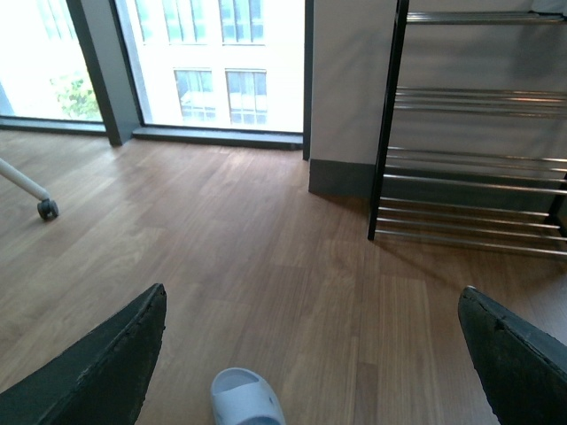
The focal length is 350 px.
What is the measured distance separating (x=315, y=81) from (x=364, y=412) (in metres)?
0.820

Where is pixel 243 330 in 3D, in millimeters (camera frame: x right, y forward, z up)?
(-82, 712, -230)

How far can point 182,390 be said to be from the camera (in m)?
0.612

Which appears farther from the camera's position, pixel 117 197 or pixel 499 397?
pixel 117 197

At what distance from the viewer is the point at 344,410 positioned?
578 mm

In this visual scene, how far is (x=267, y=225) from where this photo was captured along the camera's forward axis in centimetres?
102.5

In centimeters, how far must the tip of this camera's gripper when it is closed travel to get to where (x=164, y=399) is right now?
61.3

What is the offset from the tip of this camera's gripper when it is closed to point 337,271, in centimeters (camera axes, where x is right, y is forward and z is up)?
(12.0, 75.1, -10.9)

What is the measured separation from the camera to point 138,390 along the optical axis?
8.3cm

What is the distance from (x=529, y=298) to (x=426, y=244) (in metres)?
0.256

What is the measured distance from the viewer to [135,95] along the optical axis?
5.367ft

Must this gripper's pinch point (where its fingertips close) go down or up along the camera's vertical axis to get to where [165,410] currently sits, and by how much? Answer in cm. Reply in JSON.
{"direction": "down", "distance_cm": 30.0}

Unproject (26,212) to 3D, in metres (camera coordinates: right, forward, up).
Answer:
(-0.809, 1.097, 0.012)

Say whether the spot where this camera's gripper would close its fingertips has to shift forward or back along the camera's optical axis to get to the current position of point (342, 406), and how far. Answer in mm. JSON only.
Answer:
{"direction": "forward", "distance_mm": 483}

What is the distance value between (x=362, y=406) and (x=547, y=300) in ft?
1.627

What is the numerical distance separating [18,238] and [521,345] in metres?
1.209

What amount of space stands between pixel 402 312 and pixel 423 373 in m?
0.139

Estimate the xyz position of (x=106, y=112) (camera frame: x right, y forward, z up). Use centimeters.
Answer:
(-77.8, 153.9, 45.7)

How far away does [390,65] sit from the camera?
0.752m

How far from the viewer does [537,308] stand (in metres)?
0.741

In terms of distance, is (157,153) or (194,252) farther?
(157,153)

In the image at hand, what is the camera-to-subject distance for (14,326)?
0.727 meters

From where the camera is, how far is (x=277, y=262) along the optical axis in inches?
34.77

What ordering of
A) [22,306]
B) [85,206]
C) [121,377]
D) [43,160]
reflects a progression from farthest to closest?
[43,160]
[85,206]
[22,306]
[121,377]

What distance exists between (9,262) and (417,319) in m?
1.000

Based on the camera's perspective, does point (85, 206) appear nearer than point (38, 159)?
Yes

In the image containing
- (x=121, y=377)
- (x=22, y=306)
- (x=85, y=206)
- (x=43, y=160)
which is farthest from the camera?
(x=43, y=160)
